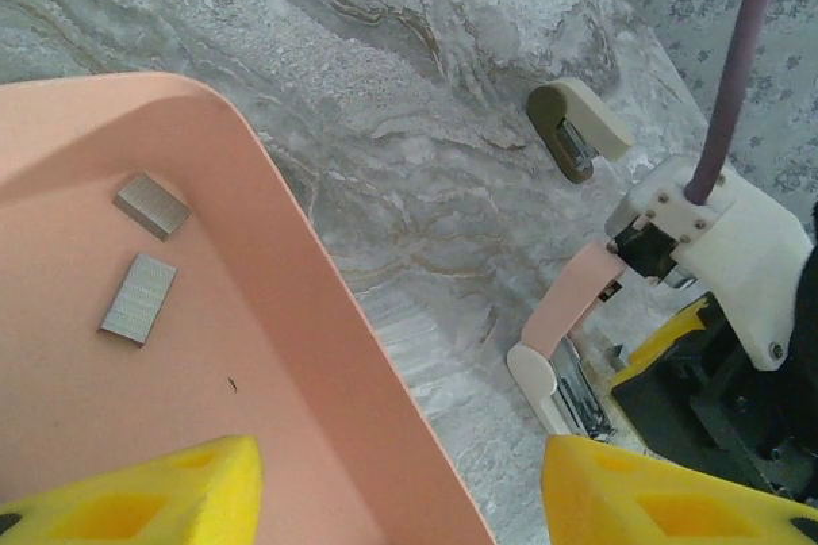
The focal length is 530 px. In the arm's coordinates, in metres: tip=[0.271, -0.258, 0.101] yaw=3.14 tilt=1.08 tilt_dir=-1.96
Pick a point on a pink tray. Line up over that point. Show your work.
Pink tray: at (61, 400)
Where the gripper would land: (234, 501)
Error right in the picture: about -0.051 m
Error up in the picture: about 0.021 m
Picture right, in the arm's axes = (cos(yaw), sin(yaw)) = (cos(3.14), sin(3.14)) = (-1.000, 0.002)
Picture up, in the arm's axes = (-sin(yaw), cos(yaw)) = (-0.002, -1.000)
Move = error right * picture right + error up * picture up = -0.051 * (-1.000, 0.002) + 0.021 * (-0.002, -1.000) = (0.051, -0.021) m
New position = tip + move = (0.271, -0.258) + (0.051, -0.021) = (0.322, -0.279) m
Distance to move = sqrt(0.051^2 + (-0.021)^2) = 0.055 m
Already lined up (within 0.02 m)? 0.055 >= 0.02, so no
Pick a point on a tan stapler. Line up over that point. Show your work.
Tan stapler: at (579, 129)
Where the gripper would land: (234, 501)
Error right in the picture: about 0.176 m
Error up in the picture: about 0.217 m
Picture right, in the arm's axes = (cos(yaw), sin(yaw)) = (cos(3.14), sin(3.14)) = (-1.000, 0.002)
Picture up, in the arm's axes = (-sin(yaw), cos(yaw)) = (-0.002, -1.000)
Move = error right * picture right + error up * picture up = 0.176 * (-1.000, 0.002) + 0.217 * (-0.002, -1.000) = (-0.176, -0.217) m
New position = tip + move = (0.271, -0.258) + (-0.176, -0.217) = (0.095, -0.475) m
Distance to move = sqrt((-0.176)^2 + (-0.217)^2) = 0.279 m
Already lined up (within 0.02 m)? 0.279 >= 0.02, so no
